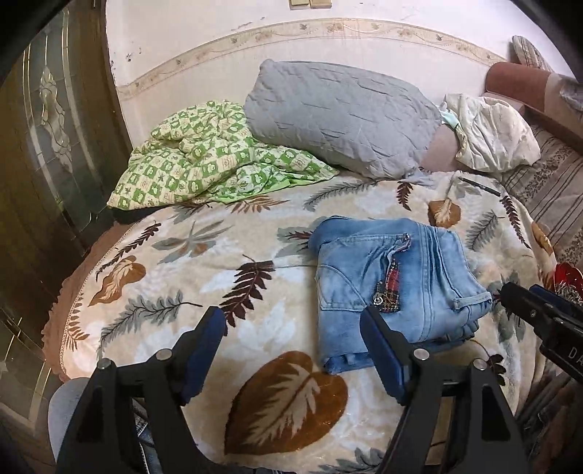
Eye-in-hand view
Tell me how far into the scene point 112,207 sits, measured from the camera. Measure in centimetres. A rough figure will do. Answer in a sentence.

In camera coordinates, point 112,207 has a depth of 52 centimetres.

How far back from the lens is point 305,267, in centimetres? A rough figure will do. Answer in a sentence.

Seen from the camera, point 305,267 lies at a depth of 35 centimetres.

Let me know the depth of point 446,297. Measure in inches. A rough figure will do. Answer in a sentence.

Point 446,297 is at a depth of 8 inches.

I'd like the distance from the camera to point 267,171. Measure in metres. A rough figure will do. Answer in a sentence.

The distance from the camera to point 267,171 is 0.57 metres.

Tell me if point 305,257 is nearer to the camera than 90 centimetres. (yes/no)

yes

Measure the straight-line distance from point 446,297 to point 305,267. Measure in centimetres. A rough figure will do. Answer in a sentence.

The actual distance between point 446,297 and point 305,267 is close to 21 centimetres.

